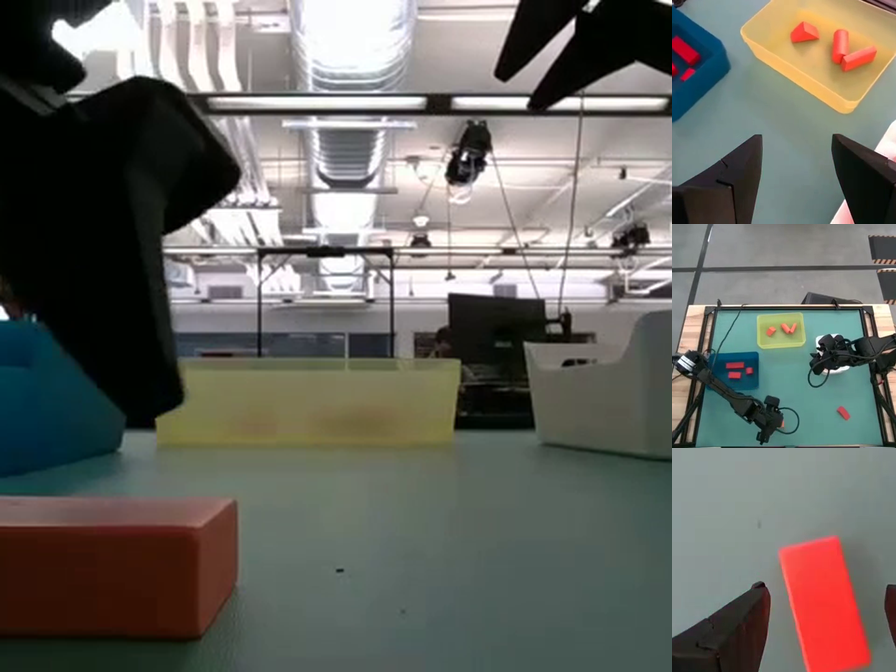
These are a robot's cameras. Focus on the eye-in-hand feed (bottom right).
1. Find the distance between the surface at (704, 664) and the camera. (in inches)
2.1 in
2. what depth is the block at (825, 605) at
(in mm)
124 mm
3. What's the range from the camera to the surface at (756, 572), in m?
0.141 m
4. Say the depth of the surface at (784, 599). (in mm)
139 mm
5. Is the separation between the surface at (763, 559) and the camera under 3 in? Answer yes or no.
no
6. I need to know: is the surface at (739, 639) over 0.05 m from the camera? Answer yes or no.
yes
